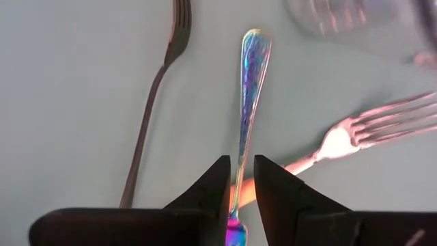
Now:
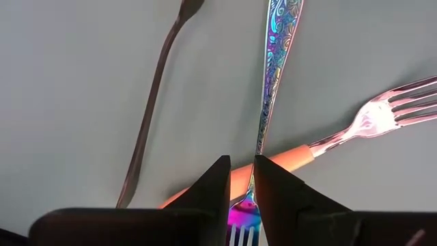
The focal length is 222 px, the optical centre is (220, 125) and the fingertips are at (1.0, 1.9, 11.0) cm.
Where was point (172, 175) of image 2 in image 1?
[164, 194]
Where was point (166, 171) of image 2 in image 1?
[159, 191]
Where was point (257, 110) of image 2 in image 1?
[237, 137]
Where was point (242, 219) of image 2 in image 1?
[229, 235]
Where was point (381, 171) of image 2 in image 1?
[349, 187]
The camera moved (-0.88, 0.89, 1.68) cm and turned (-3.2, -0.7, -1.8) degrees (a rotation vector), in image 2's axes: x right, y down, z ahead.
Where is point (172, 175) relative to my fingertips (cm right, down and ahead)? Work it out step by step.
In image 1: (164, 194)
Lens distortion: small
With the camera's turn undone = (164, 194) rotated by (3.2, 0.7, 1.8) degrees = (166, 179)
Shift in x = 166 - 172 = -6 px, too small to triangulate
Depth by eye ≈ 14.9 cm
Right of the camera = (x - centre x) × depth / focal length = (172 - 220) × 14.9 / 222 = -3.2 cm
Down from the camera = (y - centre y) × depth / focal length = (175 - 125) × 14.9 / 222 = 3.4 cm
From the fingertips = (right, down, depth) - fingertips = (-3.2, 3.4, 14.9) - (1.0, 1.9, 11.0) = (-4.2, 1.5, 3.9) cm
Is that point where the fingertips would close? no
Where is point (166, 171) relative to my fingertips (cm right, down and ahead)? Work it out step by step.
In image 1: (159, 191)
Lens distortion: small
With the camera's turn undone = (159, 191) rotated by (3.2, 0.7, 1.8) degrees = (161, 176)
Shift in x = 161 - 166 = -5 px, too small to triangulate
Depth by eye ≈ 14.9 cm
Right of the camera = (x - centre x) × depth / focal length = (166 - 220) × 14.9 / 222 = -3.6 cm
Down from the camera = (y - centre y) × depth / focal length = (171 - 125) × 14.9 / 222 = 3.1 cm
From the fingertips = (right, down, depth) - fingertips = (-3.6, 3.1, 14.9) - (1.0, 1.9, 11.0) = (-4.6, 1.2, 3.9) cm
Is that point where the fingertips would close? no
